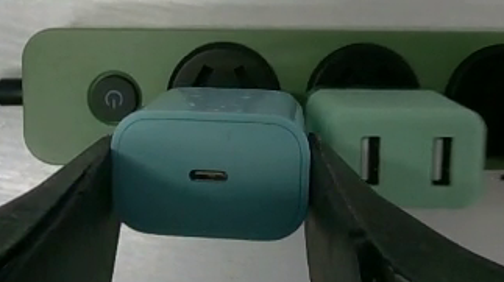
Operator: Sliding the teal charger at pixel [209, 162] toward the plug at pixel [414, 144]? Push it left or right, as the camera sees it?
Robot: Right.
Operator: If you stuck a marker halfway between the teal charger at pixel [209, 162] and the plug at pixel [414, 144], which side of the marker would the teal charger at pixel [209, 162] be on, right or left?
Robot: Left.
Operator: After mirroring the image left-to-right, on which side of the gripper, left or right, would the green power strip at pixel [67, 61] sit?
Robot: Right.
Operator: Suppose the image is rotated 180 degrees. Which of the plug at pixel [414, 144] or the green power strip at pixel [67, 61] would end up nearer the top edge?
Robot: The plug.
